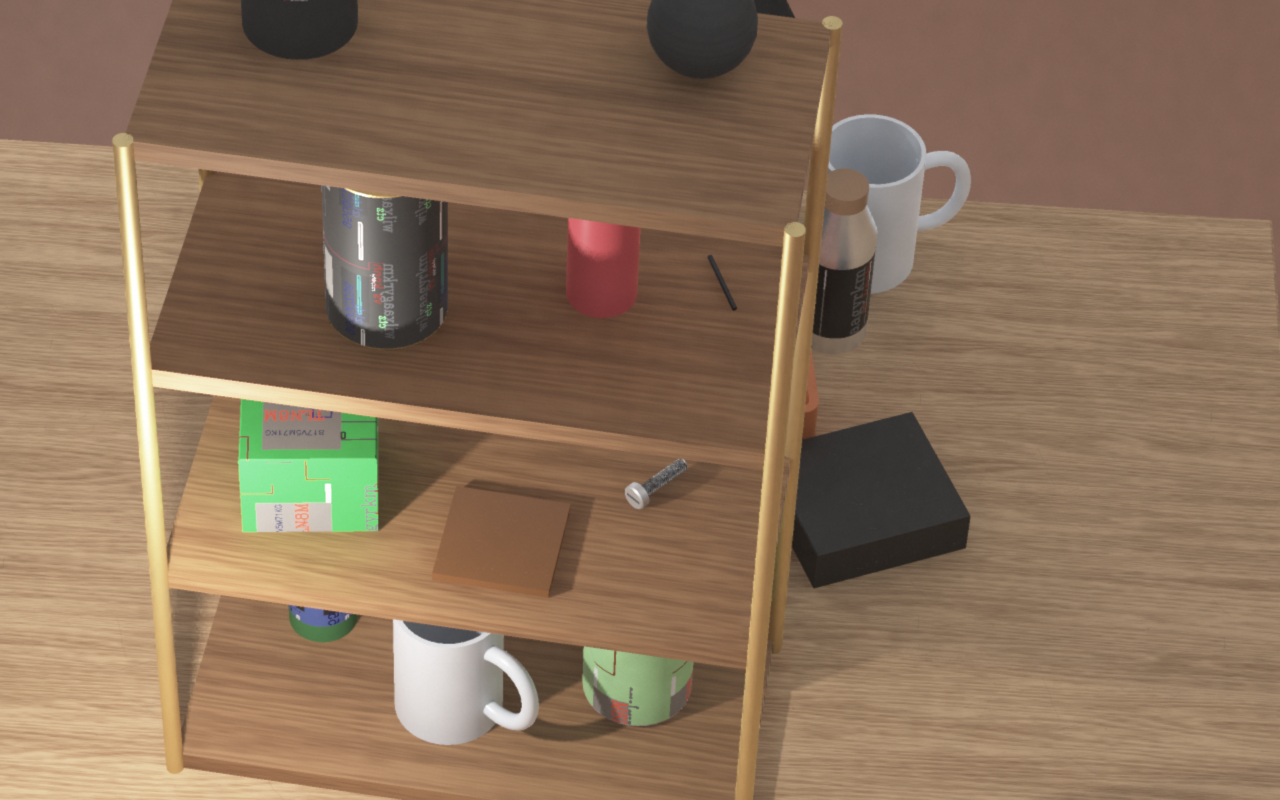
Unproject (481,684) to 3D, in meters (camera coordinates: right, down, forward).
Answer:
(-0.093, 0.167, 2.327)

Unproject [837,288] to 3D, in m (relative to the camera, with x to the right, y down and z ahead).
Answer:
(0.128, -0.072, 2.560)

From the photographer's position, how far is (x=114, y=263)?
2.640 meters

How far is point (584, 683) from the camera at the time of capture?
237.8cm

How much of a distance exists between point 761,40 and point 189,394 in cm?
65.1

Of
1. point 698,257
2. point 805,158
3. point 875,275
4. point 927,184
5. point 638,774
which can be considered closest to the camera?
point 805,158

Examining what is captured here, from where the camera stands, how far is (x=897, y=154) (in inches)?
103.67

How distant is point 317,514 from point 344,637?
19.2 centimetres

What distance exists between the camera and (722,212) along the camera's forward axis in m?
1.960

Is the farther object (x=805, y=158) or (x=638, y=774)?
(x=638, y=774)

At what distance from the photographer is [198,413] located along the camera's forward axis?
8.367ft

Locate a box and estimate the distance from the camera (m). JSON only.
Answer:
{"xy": [873, 501], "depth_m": 2.475}

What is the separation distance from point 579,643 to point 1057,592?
39.3cm

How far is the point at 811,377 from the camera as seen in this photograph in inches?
98.95

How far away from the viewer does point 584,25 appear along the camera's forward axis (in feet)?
6.726

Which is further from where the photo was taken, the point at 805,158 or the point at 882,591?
the point at 882,591

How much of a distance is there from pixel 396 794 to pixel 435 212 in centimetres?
43.9

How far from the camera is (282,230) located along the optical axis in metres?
2.176

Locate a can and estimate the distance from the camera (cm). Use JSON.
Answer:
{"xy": [384, 266], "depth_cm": 206.6}
